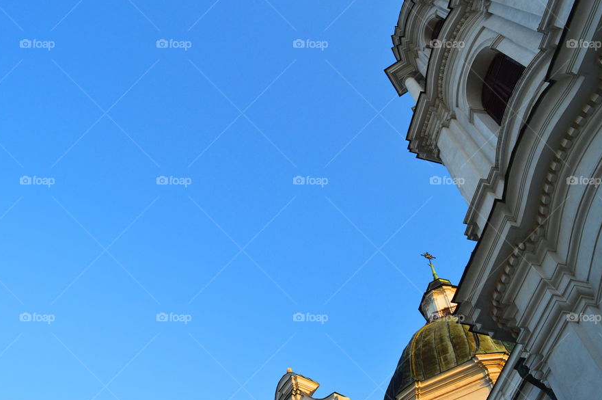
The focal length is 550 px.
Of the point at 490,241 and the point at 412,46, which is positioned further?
the point at 412,46

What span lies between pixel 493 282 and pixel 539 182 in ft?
6.61

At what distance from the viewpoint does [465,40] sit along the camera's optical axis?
1397 centimetres

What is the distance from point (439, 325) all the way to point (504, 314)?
1585cm

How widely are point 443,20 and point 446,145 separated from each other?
4.17 metres

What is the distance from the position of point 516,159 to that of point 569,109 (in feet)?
3.99

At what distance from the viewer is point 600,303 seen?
7866 mm

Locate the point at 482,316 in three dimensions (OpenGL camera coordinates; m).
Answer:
(3.32, -2.13, -10.06)

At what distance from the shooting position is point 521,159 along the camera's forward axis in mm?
8947

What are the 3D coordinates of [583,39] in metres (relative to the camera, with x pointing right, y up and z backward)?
(3.96, 2.25, -7.65)

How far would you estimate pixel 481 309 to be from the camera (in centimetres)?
998

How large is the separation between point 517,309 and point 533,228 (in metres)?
1.56

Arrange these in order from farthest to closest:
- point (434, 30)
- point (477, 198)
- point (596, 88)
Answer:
1. point (434, 30)
2. point (477, 198)
3. point (596, 88)

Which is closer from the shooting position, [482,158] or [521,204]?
[521,204]

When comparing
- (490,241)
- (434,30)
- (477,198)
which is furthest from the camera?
(434,30)

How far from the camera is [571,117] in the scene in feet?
26.8

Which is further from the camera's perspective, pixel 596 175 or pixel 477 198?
pixel 477 198

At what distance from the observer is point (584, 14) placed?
7623mm

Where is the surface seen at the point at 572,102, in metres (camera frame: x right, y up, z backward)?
(3.99, 1.43, -8.03)

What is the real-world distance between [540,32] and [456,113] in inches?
176

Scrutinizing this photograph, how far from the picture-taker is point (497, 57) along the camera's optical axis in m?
13.2

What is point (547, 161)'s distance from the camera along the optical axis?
28.1 feet

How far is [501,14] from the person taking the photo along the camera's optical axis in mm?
12084
